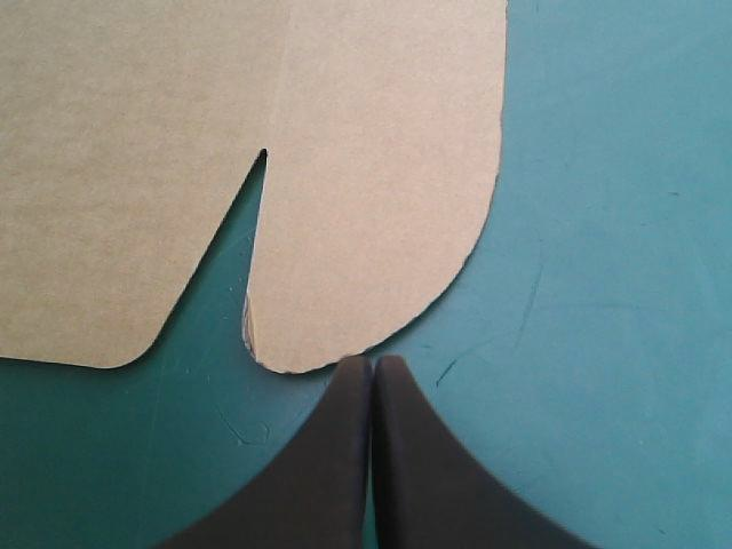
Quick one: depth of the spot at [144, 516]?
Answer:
The camera's distance to the spot at [144, 516] comes out to 19.5 cm.
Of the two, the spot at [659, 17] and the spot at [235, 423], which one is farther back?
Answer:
Depth comparison of the spot at [659, 17] and the spot at [235, 423]: the farther is the spot at [659, 17].
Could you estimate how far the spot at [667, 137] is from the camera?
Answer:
Along the camera's viewing axis, the spot at [667, 137] is 23.0 cm out.
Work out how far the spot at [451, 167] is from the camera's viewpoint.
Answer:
The scene depth at the spot at [451, 167] is 22.9 cm.
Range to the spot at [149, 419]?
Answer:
By my estimate, the spot at [149, 419] is 20.6 cm from the camera.
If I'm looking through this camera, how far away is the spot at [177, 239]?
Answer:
The z-distance from the camera to the spot at [177, 239] is 22.6 cm.
